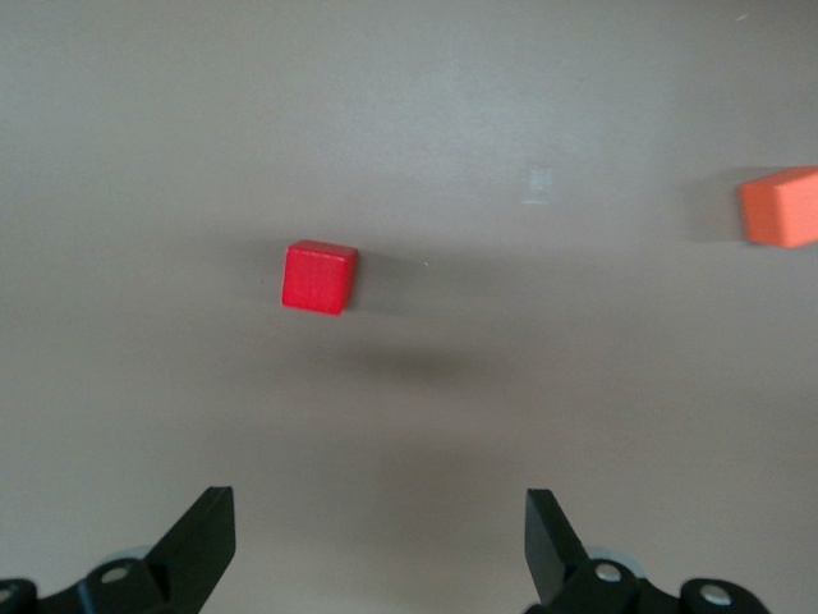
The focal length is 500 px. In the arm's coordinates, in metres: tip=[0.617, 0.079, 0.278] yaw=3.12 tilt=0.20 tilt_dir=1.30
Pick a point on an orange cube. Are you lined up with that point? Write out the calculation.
Orange cube: at (780, 204)
Going straight down, the gripper lands at: (417, 292)
Gap right in the picture ≈ 0.273 m
Gap up in the picture ≈ 0.078 m
Picture right, in the arm's axes = (cos(yaw), sin(yaw)) = (cos(3.12), sin(3.12)) = (-1.000, 0.022)
Picture up, in the arm's axes = (-sin(yaw), cos(yaw)) = (-0.022, -1.000)
Move = gap right · picture right + gap up · picture up = 0.273 · (-1.000, 0.022) + 0.078 · (-0.022, -1.000) = (-0.275, -0.072) m
Goal = tip + move = (0.617, 0.079) + (-0.275, -0.072) = (0.342, 0.007) m
Distance to move = √((-0.275)² + (-0.072)²) = 0.284 m
Lined up (within 0.02 m)? 0.284 ≥ 0.02, so no
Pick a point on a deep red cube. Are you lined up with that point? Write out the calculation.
Deep red cube: at (320, 269)
Going straight down, the gripper lands at: (417, 292)
Gap right in the picture ≈ -0.074 m
Gap up in the picture ≈ 0.031 m
Picture right, in the arm's axes = (cos(yaw), sin(yaw)) = (cos(3.12), sin(3.12)) = (-1.000, 0.022)
Picture up, in the arm's axes = (-sin(yaw), cos(yaw)) = (-0.022, -1.000)
Move = gap right · picture right + gap up · picture up = -0.074 · (-1.000, 0.022) + 0.031 · (-0.022, -1.000) = (0.073, -0.033) m
Goal = tip + move = (0.617, 0.079) + (0.073, -0.033) = (0.690, 0.046) m
Distance to move = √(0.073² + (-0.033)²) = 0.080 m
Lined up (within 0.02 m)? 0.080 ≥ 0.02, so no
